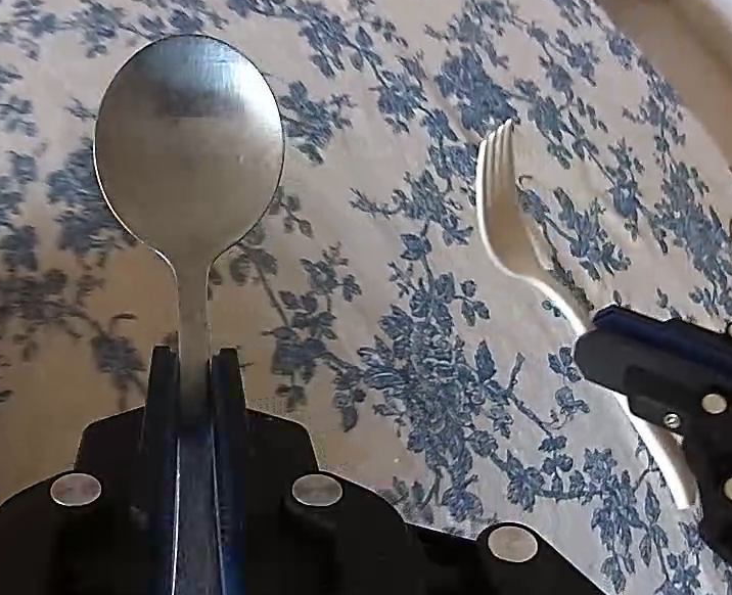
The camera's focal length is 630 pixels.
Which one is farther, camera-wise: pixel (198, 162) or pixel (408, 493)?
Pixel (408, 493).
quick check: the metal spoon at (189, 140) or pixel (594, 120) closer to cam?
The metal spoon at (189, 140).
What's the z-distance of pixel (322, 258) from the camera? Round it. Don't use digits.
Eleven inches.
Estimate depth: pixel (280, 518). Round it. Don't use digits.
Three inches.
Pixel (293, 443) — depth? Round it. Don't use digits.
Four inches.
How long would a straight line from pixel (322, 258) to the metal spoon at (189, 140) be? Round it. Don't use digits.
Six inches.
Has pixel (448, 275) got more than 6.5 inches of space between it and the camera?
Yes.
